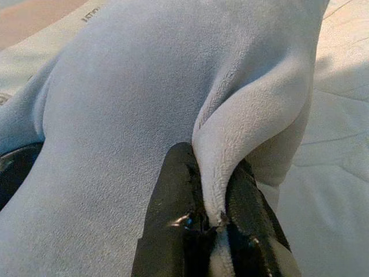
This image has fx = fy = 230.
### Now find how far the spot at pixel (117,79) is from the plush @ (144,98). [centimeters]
1.8 cm

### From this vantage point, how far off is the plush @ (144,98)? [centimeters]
Somewhere near 10.3 cm.

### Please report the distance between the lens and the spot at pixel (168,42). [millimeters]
It's roughly 107 mm from the lens.

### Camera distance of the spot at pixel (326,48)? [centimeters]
38.2 cm, roughly.

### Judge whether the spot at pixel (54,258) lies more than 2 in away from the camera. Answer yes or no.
yes

